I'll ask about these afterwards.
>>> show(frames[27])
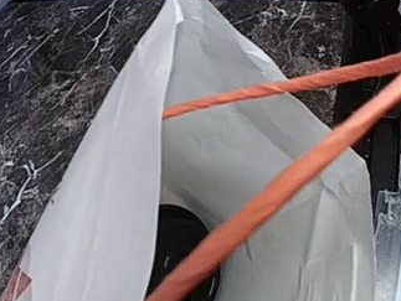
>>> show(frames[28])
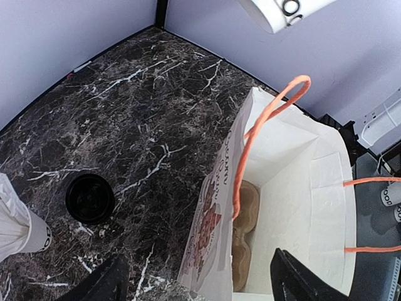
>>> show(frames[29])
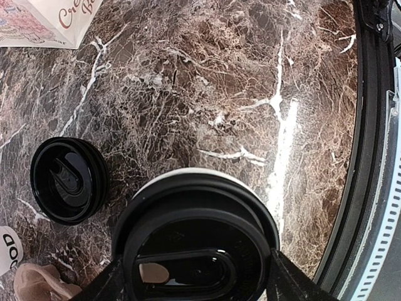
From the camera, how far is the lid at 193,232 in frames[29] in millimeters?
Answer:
85 millimeters
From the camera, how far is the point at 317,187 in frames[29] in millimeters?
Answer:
215 millimeters
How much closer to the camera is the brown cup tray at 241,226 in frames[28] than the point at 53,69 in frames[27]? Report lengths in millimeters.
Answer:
258 millimeters
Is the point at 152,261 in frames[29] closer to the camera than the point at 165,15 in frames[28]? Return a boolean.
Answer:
true
